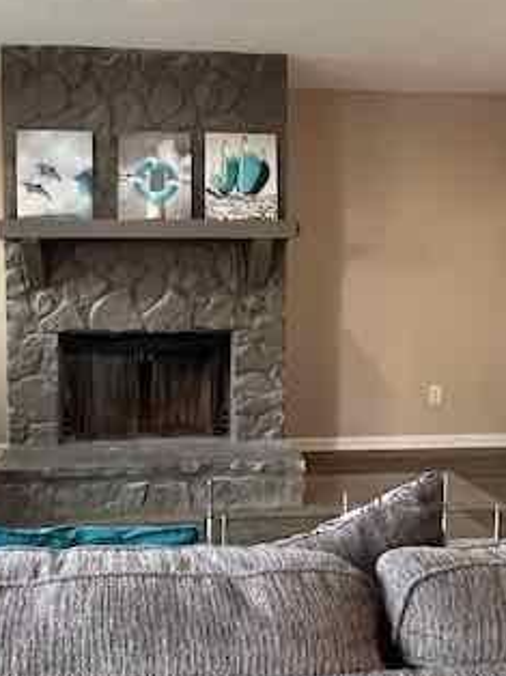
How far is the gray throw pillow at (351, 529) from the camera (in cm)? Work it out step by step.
Opposite edges: (283, 547), (443, 472)
Physical size ≈ 29.4 cm
Size in pixels = √((443 - 283)² + (547 - 472)²) = 177 px
Focal length ≈ 700 px
Depth = focal length · physical size / size in pixels = 700 · 29.4 / 177 = 116.3 cm
